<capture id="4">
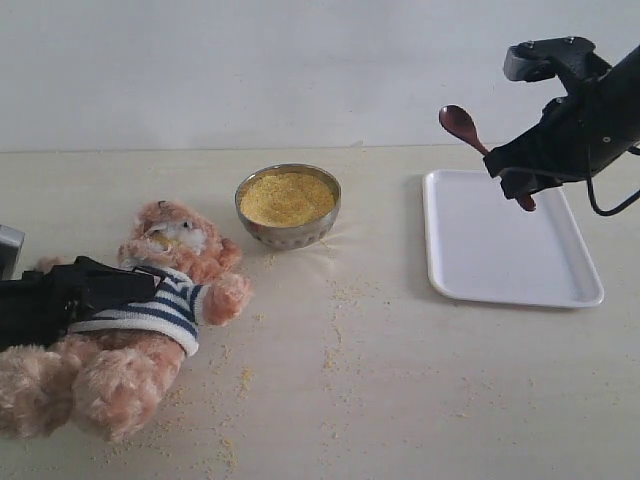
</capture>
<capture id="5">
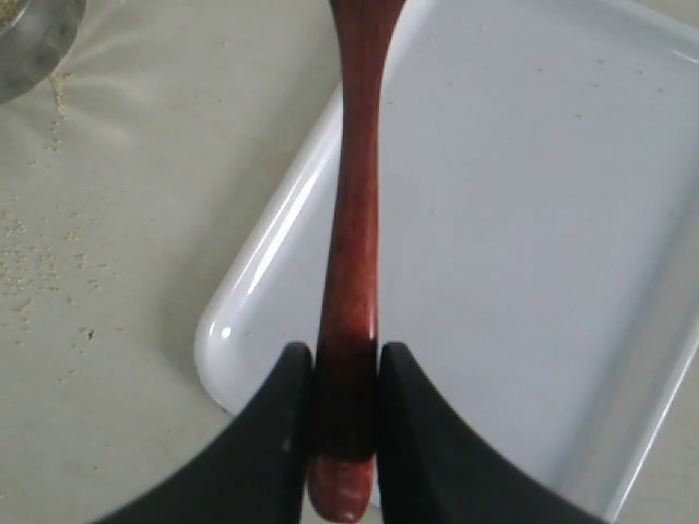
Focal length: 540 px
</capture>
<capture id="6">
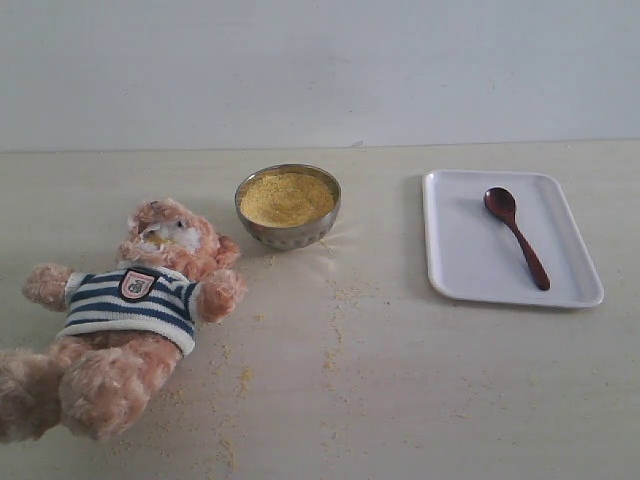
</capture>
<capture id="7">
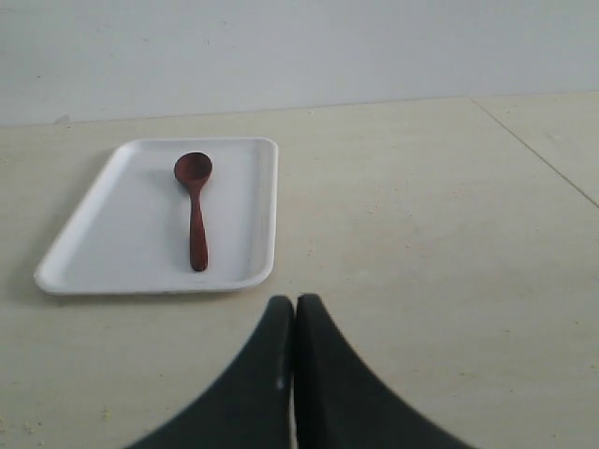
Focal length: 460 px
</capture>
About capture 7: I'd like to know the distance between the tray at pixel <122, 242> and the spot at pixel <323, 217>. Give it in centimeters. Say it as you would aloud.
Nineteen centimetres.
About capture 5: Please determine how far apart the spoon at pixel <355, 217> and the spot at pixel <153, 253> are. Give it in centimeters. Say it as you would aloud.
Nineteen centimetres.
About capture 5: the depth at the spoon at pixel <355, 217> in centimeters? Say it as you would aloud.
Eleven centimetres.
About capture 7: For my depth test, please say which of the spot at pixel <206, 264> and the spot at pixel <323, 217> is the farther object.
The spot at pixel <323, 217>.
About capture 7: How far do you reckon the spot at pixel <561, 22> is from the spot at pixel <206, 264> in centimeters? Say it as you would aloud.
Sixty centimetres.
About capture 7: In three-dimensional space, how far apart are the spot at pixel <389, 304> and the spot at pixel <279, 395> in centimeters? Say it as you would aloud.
Thirty centimetres.
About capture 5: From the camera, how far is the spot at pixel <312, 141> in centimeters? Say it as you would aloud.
Twenty-eight centimetres.
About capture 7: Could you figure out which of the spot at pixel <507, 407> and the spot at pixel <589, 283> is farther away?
The spot at pixel <589, 283>.
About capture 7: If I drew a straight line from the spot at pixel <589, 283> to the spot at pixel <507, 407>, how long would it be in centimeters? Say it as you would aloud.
Fifteen centimetres.
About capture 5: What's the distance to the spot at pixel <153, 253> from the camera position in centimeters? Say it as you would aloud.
Twenty-seven centimetres.
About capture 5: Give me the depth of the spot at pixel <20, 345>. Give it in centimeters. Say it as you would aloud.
Twenty-seven centimetres.
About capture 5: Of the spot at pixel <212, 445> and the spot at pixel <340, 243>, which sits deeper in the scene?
The spot at pixel <340, 243>.
